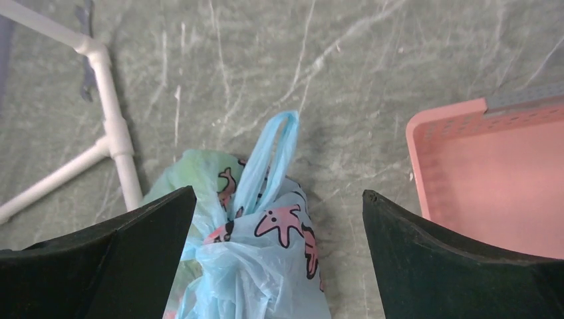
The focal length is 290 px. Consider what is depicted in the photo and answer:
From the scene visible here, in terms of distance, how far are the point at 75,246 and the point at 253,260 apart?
20.7 centimetres

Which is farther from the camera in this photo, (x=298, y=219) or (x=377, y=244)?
(x=298, y=219)

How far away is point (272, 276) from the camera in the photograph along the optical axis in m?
0.262

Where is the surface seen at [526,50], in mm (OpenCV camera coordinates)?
(253, -113, 301)

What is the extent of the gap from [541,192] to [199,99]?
0.439m

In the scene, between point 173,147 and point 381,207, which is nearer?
point 381,207

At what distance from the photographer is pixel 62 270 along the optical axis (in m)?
0.063

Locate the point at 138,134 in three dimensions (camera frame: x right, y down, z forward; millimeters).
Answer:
(-251, -40, 483)

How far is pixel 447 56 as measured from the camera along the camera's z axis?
0.328m

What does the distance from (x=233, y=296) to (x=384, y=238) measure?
0.209 m

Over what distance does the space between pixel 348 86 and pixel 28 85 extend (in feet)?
2.265

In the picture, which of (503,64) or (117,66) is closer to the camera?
(503,64)

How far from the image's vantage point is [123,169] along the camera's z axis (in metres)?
0.449

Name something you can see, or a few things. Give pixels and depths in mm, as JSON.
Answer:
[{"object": "knot", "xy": [228, 258], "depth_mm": 266}]

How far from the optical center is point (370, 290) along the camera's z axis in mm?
324

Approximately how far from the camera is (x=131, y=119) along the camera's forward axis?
0.494m

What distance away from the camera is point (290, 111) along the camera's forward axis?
1.063 feet

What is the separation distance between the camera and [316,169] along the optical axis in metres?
0.366
